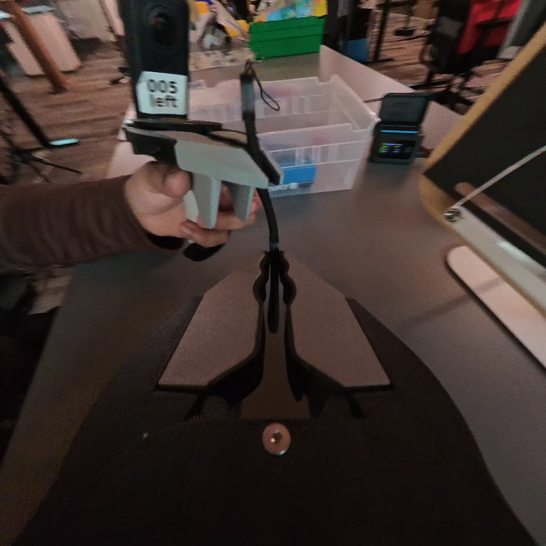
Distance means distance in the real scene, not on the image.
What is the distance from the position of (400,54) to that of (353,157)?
503.6 cm

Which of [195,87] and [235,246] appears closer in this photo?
[235,246]

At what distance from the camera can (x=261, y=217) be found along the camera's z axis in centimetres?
35.9

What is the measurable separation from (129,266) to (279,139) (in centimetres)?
25.4

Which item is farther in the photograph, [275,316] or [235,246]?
[235,246]

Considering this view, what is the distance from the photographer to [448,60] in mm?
1818

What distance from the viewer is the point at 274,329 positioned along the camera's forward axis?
0.473 ft

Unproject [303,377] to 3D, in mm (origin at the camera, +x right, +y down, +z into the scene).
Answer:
(9, 31, 70)

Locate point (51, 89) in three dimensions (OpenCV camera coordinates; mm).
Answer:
(-3420, -2824, 3738)

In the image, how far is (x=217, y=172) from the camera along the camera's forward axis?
13.7 centimetres

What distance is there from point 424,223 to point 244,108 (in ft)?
1.006

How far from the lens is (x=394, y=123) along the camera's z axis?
411 mm

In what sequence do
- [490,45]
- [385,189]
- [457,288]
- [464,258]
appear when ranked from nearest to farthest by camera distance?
[457,288], [464,258], [385,189], [490,45]

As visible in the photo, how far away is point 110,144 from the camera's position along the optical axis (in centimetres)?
239.5

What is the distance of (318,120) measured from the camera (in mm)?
471

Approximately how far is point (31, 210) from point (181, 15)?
0.257 m

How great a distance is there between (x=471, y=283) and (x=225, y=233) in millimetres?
270

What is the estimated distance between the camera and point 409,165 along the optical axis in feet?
1.371

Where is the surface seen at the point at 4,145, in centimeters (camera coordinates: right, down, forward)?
(-270.3, -128.4, 244.4)

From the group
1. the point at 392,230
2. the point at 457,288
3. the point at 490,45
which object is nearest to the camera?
the point at 457,288

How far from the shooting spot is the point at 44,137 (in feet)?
7.612

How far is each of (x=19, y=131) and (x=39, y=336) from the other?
145.00 inches
